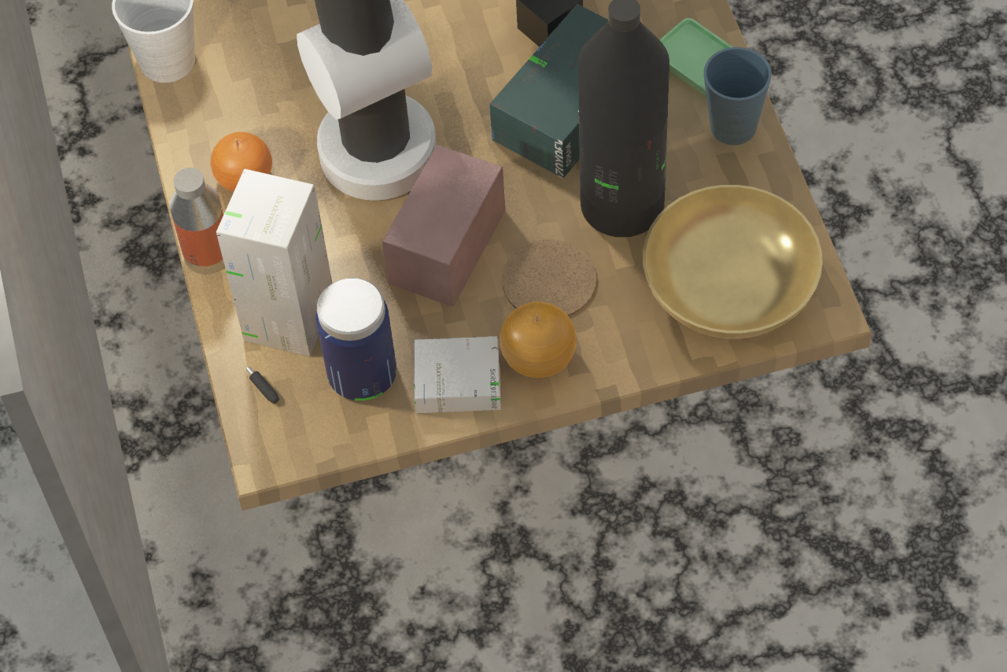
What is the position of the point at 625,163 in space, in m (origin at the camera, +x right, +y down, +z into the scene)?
(0.120, -0.171, 2.264)

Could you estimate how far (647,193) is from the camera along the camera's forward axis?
232.0 cm

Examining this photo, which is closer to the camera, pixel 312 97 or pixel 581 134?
pixel 581 134

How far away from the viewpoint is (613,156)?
2.257 meters

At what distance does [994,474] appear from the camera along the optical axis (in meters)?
2.997

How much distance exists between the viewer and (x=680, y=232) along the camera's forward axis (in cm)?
234.7

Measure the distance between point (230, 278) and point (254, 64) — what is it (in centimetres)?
37.7

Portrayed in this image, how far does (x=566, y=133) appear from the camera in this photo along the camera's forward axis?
2368 mm

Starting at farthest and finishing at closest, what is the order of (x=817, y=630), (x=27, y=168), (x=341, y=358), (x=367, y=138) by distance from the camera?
(x=817, y=630), (x=27, y=168), (x=367, y=138), (x=341, y=358)

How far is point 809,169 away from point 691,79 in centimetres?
83.6

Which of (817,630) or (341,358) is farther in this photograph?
(817,630)

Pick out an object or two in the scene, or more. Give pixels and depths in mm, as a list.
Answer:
- cup (735, 93): 2435 mm
- jar (355, 339): 2184 mm

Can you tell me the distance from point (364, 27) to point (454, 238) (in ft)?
0.745

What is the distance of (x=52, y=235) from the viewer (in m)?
2.791

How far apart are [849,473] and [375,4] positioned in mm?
1099

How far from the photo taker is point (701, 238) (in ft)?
7.727

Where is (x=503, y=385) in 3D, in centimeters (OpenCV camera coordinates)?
(0.0, 4.9, 228.4)

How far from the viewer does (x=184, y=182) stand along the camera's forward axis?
2270 millimetres
